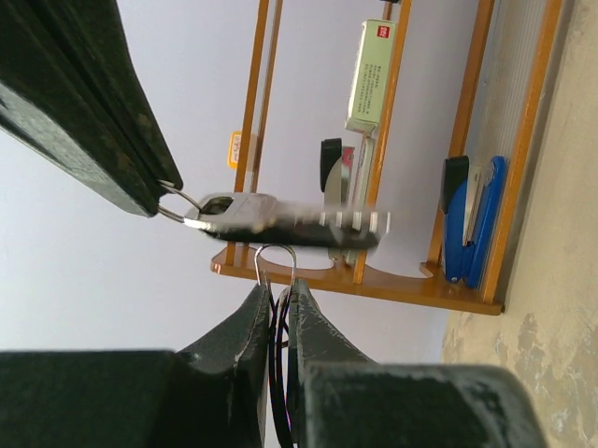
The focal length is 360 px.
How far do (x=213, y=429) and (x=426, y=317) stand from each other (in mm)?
557

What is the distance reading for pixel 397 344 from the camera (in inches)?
22.07

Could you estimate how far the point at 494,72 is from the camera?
464 mm

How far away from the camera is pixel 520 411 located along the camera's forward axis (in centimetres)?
3.2

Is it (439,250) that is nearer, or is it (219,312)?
(439,250)

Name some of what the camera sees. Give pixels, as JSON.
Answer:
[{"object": "silver key", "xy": [271, 217]}]

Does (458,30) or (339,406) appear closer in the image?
(339,406)

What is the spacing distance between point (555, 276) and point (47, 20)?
363 mm

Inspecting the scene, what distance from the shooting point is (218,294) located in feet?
1.851

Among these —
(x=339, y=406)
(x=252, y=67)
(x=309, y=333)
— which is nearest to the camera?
(x=339, y=406)

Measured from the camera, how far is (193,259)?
1.843 feet

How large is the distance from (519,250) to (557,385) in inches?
5.09

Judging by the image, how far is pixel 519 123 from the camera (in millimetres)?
355

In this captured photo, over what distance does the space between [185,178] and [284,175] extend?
0.153 meters

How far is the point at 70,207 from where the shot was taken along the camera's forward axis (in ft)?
1.822

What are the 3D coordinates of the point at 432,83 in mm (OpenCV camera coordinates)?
(190, -212, 534)

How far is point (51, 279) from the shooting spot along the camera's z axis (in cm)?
56.4

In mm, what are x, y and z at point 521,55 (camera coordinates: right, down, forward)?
(245, -193, 404)
